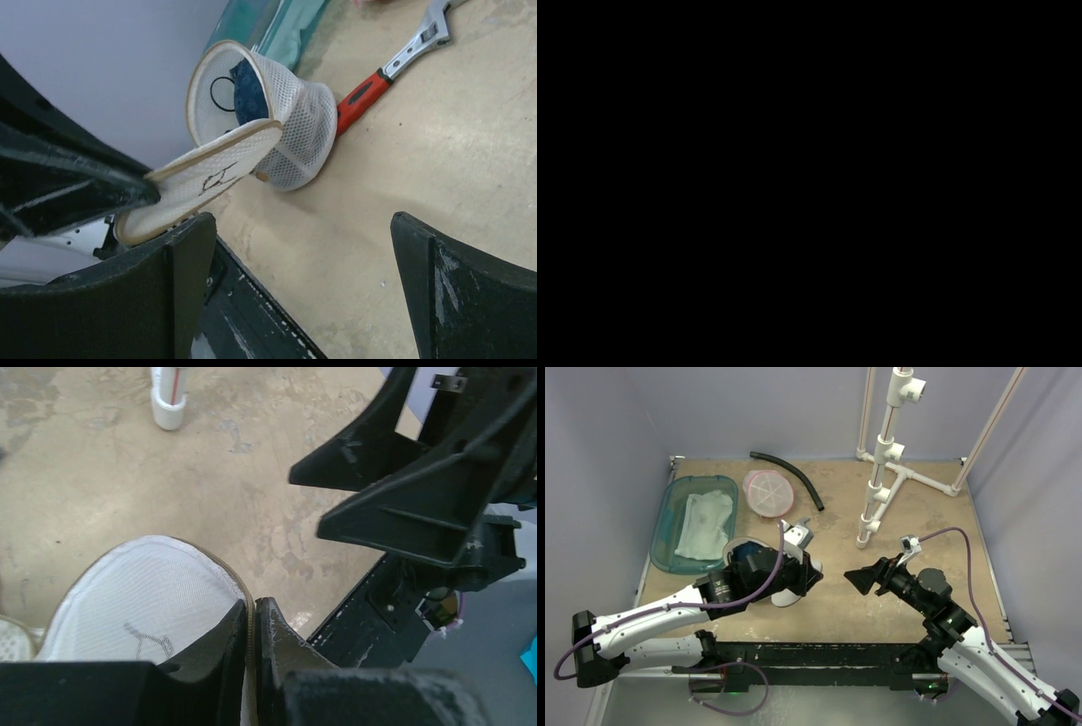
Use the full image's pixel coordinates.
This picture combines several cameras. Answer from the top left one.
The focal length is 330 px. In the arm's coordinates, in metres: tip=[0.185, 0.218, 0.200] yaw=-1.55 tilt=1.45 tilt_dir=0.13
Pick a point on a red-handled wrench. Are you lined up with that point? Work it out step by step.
Red-handled wrench: at (364, 93)
Where the gripper would land, going straight down: (460, 284)
Gap right in the picture ≈ -0.055 m
Gap up in the picture ≈ 0.237 m
Picture right, in the arm's axes = (cos(yaw), sin(yaw)) = (cos(-1.55), sin(-1.55)) = (0.021, -1.000)
Picture up, in the arm's axes = (-sin(yaw), cos(yaw)) = (1.000, 0.021)
Move = gap right × picture right + gap up × picture up = -0.055 × (0.021, -1.000) + 0.237 × (1.000, 0.021) = (0.236, 0.060) m
Goal = tip + move = (0.185, 0.218) + (0.236, 0.060) = (0.421, 0.278) m
Distance to move = √(0.236² + 0.060²) = 0.244 m
Lined up (within 0.02 m)? 0.244 ≥ 0.02, so no
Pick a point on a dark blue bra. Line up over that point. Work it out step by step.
Dark blue bra: at (247, 93)
Where the gripper would land, going straight down: (460, 284)
Gap right in the picture ≈ -0.158 m
Gap up in the picture ≈ 0.232 m
Picture right, in the arm's axes = (cos(yaw), sin(yaw)) = (cos(-1.55), sin(-1.55)) = (0.021, -1.000)
Picture up, in the arm's axes = (-sin(yaw), cos(yaw)) = (1.000, 0.021)
Move = gap right × picture right + gap up × picture up = -0.158 × (0.021, -1.000) + 0.232 × (1.000, 0.021) = (0.229, 0.163) m
Goal = tip + move = (0.185, 0.218) + (0.229, 0.163) = (0.414, 0.381) m
Distance to move = √(0.229² + 0.163²) = 0.281 m
Lined up to begin with (within 0.02 m)? 0.281 ≥ 0.02, so no
